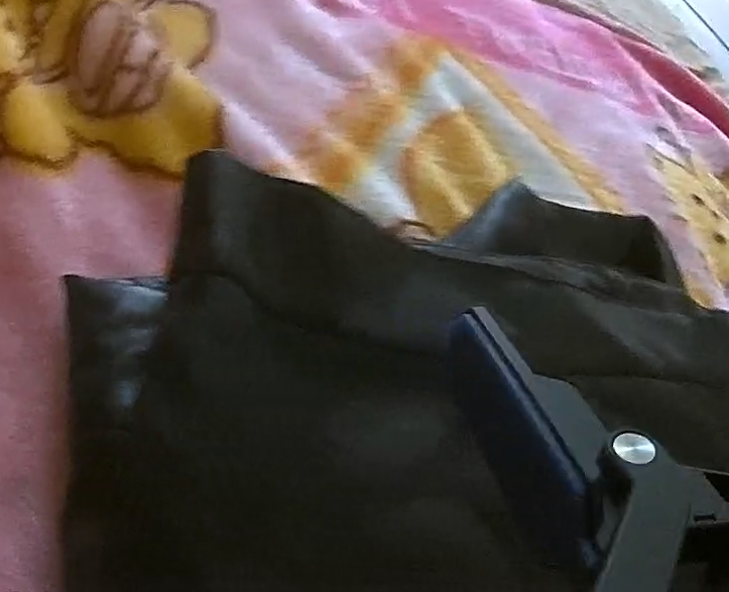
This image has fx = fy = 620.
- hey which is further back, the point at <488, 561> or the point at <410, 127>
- the point at <410, 127>
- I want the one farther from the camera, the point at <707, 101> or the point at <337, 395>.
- the point at <707, 101>
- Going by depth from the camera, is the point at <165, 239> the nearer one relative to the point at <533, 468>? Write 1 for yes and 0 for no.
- 0
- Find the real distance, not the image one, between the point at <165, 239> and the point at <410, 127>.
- 0.187 m
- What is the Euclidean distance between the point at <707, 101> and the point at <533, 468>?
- 0.737 m
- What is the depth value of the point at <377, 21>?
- 0.437 m
